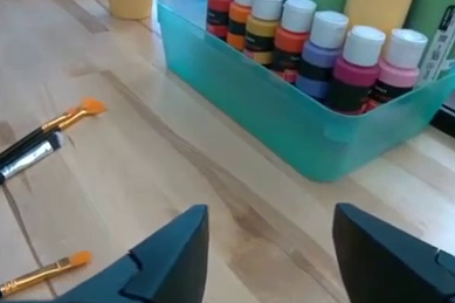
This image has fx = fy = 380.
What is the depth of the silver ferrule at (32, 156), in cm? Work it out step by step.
Actual size ≈ 3.9 cm
Endpoints: (1, 175), (51, 145)
Size in the image = √((51 − 1)² + (175 − 145)²) = 58 px
Depth = focal length × actual size ÷ size in the image = 380 × 3.9 ÷ 58 = 25.6 cm
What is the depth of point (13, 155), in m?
0.272
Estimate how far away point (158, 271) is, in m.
0.066
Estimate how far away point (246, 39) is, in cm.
35.4
